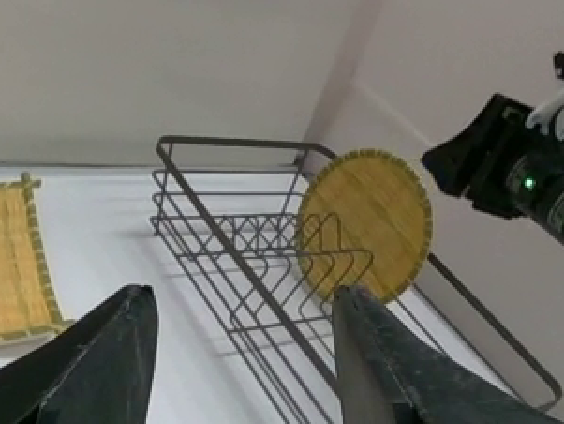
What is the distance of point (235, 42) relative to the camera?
907 mm

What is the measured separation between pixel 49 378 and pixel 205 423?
54.0 cm

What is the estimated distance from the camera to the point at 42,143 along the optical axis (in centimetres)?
82.6

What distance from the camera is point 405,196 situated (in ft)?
2.516

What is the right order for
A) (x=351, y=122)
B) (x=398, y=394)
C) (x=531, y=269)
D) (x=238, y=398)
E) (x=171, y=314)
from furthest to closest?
(x=351, y=122), (x=531, y=269), (x=171, y=314), (x=238, y=398), (x=398, y=394)

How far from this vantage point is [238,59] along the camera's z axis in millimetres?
927

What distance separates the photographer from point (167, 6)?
0.817 metres

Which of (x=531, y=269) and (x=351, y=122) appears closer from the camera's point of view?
(x=531, y=269)

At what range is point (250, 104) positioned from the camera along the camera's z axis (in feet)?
3.252

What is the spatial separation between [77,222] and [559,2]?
580 millimetres

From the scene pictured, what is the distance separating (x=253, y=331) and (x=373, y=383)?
0.640 metres

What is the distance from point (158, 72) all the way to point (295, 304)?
315 mm

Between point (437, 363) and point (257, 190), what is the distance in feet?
2.940

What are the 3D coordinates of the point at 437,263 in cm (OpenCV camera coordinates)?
(19.4, 6.4, 91.8)

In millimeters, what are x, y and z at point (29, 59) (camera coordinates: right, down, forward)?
(-262, -158, 753)

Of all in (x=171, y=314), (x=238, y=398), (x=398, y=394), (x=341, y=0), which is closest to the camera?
(x=398, y=394)

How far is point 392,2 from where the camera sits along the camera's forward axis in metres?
0.995

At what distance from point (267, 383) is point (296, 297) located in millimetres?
155

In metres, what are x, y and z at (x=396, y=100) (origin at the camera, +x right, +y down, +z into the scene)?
(0.157, -0.153, 1.014)

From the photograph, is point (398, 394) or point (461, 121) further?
point (461, 121)

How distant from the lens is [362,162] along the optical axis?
0.809m

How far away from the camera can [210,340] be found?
2.285 feet

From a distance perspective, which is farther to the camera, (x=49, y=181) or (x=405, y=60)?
(x=405, y=60)
